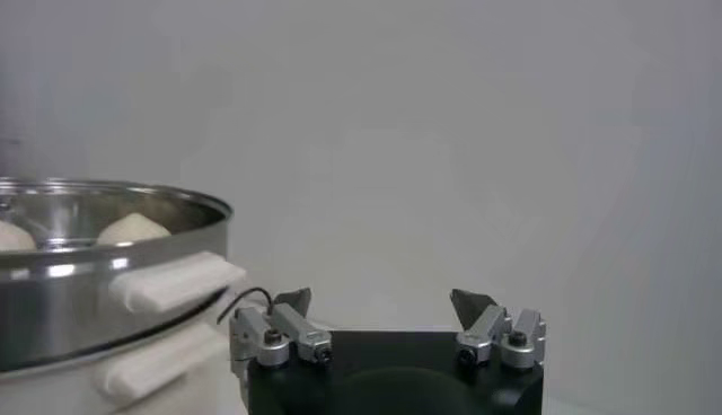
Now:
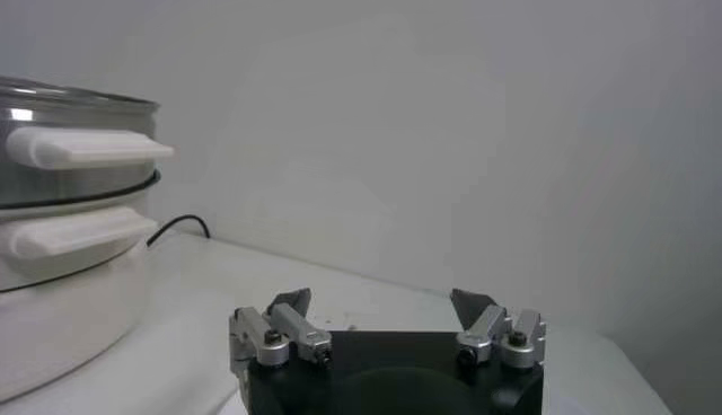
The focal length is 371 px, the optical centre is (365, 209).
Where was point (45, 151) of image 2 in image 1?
[137, 304]
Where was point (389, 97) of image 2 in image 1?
[451, 178]
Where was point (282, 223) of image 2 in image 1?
[343, 299]
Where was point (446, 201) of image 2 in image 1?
[514, 284]
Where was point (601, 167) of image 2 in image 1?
[698, 255]
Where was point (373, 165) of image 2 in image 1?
[435, 245]
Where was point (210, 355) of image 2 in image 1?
out of view
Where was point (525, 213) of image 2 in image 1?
[605, 302]
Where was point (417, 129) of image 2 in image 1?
[481, 209]
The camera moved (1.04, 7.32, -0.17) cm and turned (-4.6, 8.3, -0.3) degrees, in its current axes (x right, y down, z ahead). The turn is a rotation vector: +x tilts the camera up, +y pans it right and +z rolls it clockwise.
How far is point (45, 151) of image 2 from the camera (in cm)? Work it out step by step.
Match in image 1: (137, 304)
Lens distortion: small
With the camera's turn undone = (137, 304) rotated by (4.6, -8.3, 0.3) degrees = (60, 280)
Disparity in y = 280 - 151 = 129 px
Pixels from centre = 280 - 209 = 71 px
Depth = (focal length * move down - pixels from centre * move ahead) / disparity = (371 * 7.32 - 71 * (-0.17)) / 129 = (2715.72 - (-12.07)) / 129 = 2727.79 / 129 = 21.1 cm
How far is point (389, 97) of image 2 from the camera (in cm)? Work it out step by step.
Match in image 1: (451, 178)
Lens distortion: small
With the camera's turn undone = (451, 178) rotated by (4.6, -8.3, 0.3) degrees = (397, 149)
Disparity in y = 149 - 97 = 52 px
Pixels from centre = 149 - 209 = -60 px
Depth = (focal length * move down - pixels from centre * move ahead) / disparity = (371 * 7.32 - (-60) * (-0.17)) / 52 = (2715.72 - 10.2) / 52 = 2705.52 / 52 = 52.0 cm
